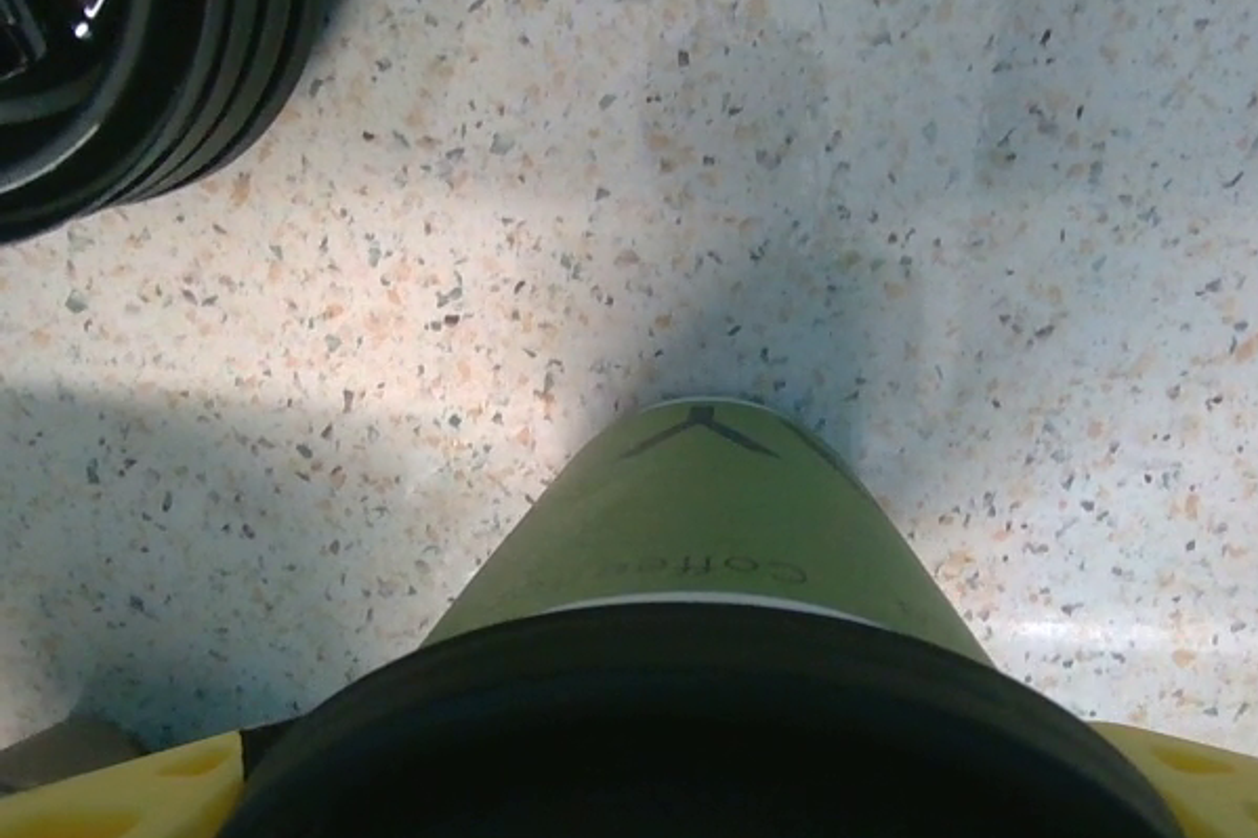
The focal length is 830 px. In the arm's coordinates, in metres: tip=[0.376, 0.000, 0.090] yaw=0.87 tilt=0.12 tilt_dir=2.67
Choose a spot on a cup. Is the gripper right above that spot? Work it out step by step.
Cup: at (704, 524)
Going straight down, the gripper lands at: (695, 495)
Gap right in the picture: about 0.002 m
Gap up in the picture: about 0.029 m, after correcting for the viewing angle (in raw pixels, the point is below the landing spot)
Picture right, in the arm's axes = (cos(yaw), sin(yaw)) = (cos(0.87), sin(0.87)) = (0.645, 0.764)
Picture up, in the arm's axes = (-sin(yaw), cos(yaw)) = (-0.764, 0.645)
Move = gap right * picture right + gap up * picture up = 0.002 * (0.645, 0.764) + 0.029 * (-0.764, 0.645) = (-0.021, 0.020) m
Goal = tip + move = (0.376, 0.000) + (-0.021, 0.020) = (0.355, 0.020) m
Length of the move = sqrt((-0.021)^2 + 0.020^2) = 0.029 m
Lined up (within 0.02 m)? 0.029 >= 0.02, so no
